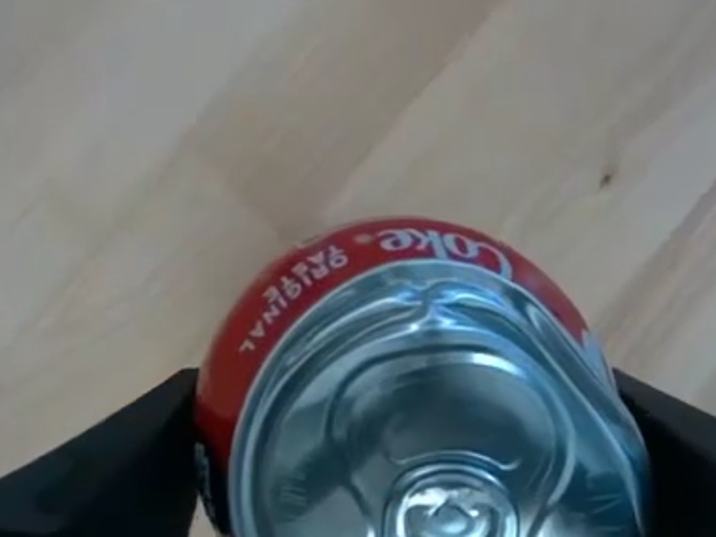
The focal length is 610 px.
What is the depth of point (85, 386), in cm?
19.8
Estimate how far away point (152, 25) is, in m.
0.188
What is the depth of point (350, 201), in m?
0.199
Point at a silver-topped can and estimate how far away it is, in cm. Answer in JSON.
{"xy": [424, 464], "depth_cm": 7.5}
